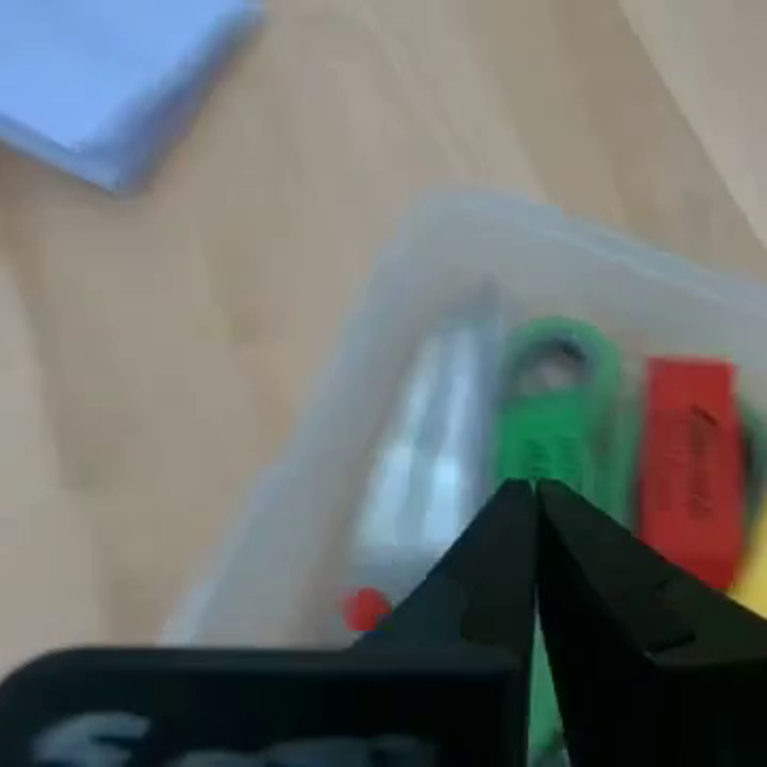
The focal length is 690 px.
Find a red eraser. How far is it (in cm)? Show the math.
Pixel: (689, 448)
Endpoints: (642, 474), (742, 474)
Span in pixels = 742 - 642 = 100 px
Actual span ≈ 2.1 cm
Distance = focal length · actual span / span in pixels = 690 · 2.1 / 100 = 14.5 cm
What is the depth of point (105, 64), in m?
0.197
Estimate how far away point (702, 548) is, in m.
0.141
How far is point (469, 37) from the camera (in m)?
0.209
